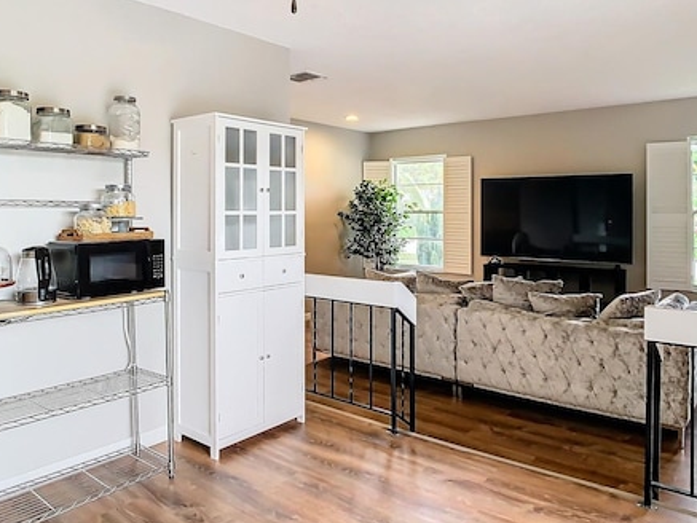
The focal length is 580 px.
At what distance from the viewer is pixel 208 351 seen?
3366 millimetres

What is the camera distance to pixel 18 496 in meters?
2.84

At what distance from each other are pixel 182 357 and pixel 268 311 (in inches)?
23.0

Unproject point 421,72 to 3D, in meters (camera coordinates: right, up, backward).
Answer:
(0.63, 1.64, -4.95)

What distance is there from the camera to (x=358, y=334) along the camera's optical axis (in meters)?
4.97

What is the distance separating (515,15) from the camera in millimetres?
3493

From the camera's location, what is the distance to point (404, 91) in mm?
5746

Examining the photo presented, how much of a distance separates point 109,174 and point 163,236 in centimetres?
49

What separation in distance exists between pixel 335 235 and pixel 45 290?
18.8 ft

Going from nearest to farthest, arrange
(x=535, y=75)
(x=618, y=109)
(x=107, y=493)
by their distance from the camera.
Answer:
(x=107, y=493)
(x=535, y=75)
(x=618, y=109)

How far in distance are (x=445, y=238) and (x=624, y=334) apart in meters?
4.63

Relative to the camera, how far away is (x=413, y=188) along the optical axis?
28.4 ft

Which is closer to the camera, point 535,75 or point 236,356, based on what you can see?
point 236,356

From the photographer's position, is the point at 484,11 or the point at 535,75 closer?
the point at 484,11

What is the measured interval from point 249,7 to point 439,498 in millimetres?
2849

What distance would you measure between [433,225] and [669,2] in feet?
17.5

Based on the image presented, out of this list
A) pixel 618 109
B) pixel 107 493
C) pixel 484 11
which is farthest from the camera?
pixel 618 109

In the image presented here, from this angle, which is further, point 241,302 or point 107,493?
point 241,302

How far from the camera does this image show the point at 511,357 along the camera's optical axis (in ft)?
13.6

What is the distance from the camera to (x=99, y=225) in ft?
9.43

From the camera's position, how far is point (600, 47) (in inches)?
166

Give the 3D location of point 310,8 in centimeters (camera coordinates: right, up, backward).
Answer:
(-23, 149, -333)

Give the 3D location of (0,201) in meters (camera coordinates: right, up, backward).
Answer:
(-1.65, 0.29, -2.70)
